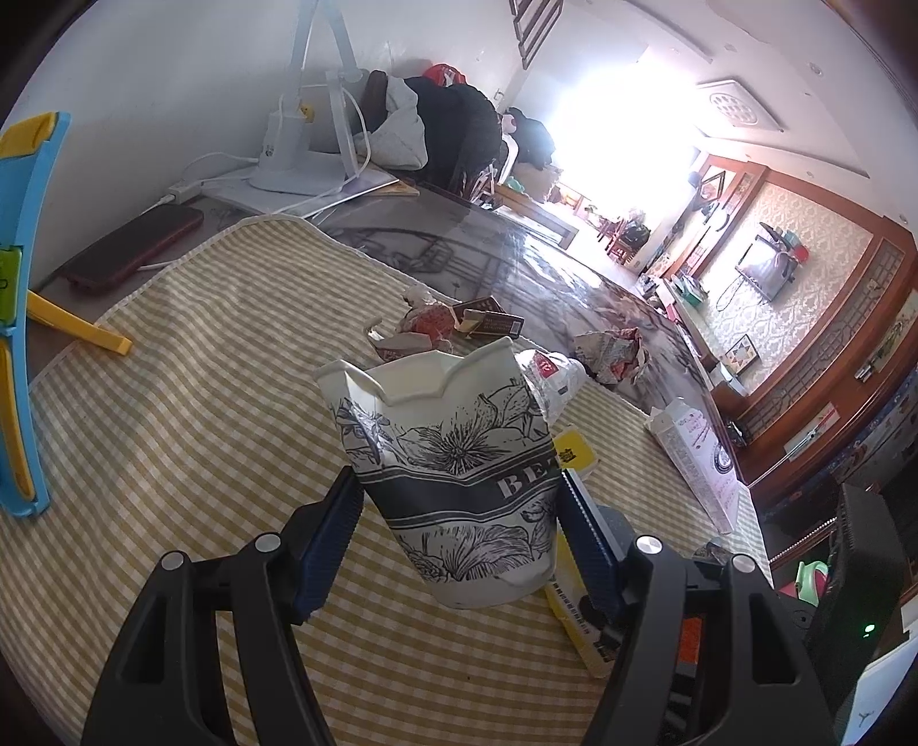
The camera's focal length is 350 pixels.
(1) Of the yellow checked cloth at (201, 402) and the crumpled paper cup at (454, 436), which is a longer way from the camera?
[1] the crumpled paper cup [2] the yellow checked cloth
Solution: 2
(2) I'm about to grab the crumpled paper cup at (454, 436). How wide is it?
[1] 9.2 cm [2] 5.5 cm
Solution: 2
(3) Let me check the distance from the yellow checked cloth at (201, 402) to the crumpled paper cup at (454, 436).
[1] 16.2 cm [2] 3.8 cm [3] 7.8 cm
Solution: 1
